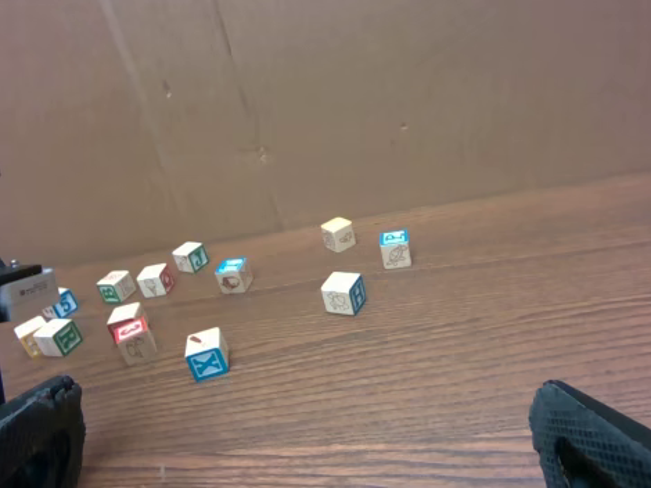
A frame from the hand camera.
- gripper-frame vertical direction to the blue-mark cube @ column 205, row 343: down
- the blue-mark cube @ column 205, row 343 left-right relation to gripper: left
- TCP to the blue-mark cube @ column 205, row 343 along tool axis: 0.250 m
